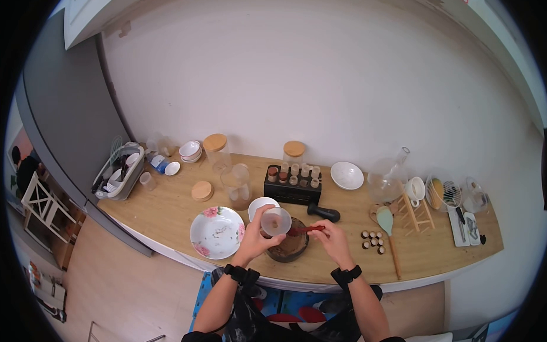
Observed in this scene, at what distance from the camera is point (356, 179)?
2.360 ft

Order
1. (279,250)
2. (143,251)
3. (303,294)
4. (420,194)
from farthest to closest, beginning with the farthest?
(143,251), (303,294), (420,194), (279,250)

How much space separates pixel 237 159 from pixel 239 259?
51.2 cm

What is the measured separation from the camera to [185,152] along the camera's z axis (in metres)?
0.792

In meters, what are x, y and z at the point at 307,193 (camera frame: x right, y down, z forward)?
(0.121, 0.082, 0.643)

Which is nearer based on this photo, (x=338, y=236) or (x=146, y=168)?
(x=338, y=236)

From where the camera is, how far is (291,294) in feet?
3.071

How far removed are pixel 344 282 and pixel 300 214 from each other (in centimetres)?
32.3

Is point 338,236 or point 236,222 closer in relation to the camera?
point 338,236

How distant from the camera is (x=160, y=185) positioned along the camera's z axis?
0.754 metres

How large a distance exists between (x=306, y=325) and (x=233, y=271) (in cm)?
41.6

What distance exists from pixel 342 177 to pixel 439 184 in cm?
53.9

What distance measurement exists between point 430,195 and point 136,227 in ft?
4.527

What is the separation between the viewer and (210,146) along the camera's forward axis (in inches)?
27.05

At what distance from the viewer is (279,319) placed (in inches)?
19.56

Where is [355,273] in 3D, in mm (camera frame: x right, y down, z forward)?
(182, 233, 331)

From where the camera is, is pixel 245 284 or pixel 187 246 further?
pixel 187 246

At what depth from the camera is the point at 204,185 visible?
2.368ft

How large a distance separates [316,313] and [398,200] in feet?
2.107

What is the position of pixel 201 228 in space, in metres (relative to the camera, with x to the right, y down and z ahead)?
(-0.261, 0.207, 0.599)

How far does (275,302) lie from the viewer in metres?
0.907

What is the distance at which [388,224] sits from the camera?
58.4cm

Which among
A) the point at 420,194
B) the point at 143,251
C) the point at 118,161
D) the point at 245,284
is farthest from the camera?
the point at 143,251
